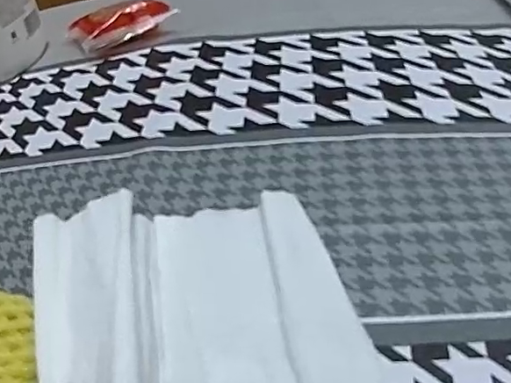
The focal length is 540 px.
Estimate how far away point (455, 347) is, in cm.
15.7
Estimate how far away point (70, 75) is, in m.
0.349
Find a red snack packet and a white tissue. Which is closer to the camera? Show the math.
Red snack packet: at (111, 25), depth ≈ 34.7 cm
White tissue: at (224, 357), depth ≈ 16.8 cm
Depths: 16.8 < 34.7
Answer: white tissue
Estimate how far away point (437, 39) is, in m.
0.301
